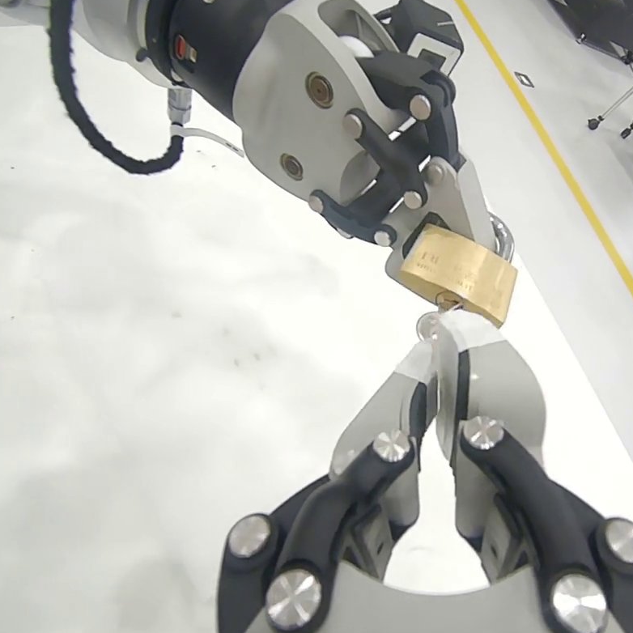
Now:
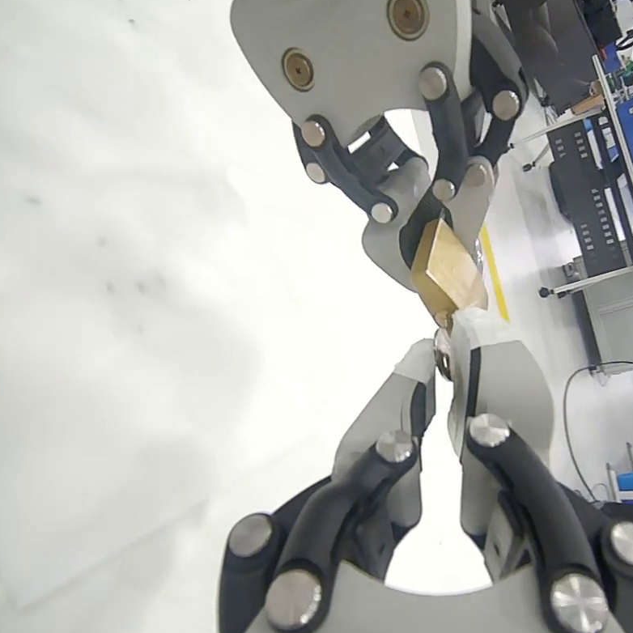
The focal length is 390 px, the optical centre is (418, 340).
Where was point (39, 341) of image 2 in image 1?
[197, 404]
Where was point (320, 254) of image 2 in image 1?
[389, 291]
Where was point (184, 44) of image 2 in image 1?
[252, 167]
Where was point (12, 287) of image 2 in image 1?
[175, 372]
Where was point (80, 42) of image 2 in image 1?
[184, 194]
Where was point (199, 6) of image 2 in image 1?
hidden
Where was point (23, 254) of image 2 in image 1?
[178, 348]
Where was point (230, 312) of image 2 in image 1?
[323, 357]
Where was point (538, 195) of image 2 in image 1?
out of view
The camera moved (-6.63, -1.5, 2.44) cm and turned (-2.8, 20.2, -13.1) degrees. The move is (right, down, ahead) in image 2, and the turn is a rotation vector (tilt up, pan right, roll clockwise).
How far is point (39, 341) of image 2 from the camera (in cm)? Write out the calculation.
Match in image 1: (197, 404)
Lens distortion: too large to triangulate
Depth by eye ≈ 19.7 cm
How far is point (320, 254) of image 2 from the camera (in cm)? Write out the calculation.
Match in image 1: (389, 291)
Lens distortion: small
With the camera's turn undone = (389, 291) rotated by (2.8, -20.2, 13.1) degrees = (257, 244)
Shift in x = 257 - 320 = -63 px
Pixels from centre = 257 - 418 = -161 px
Depth = (focal length × move right - pixels from centre × move ahead) / shift = (390 × (-6.63) - (-161) × 2.44) / (-63) = (-2585.7 - (-392.84)) / (-63) = -2192.86 / (-63) = 34.8 cm
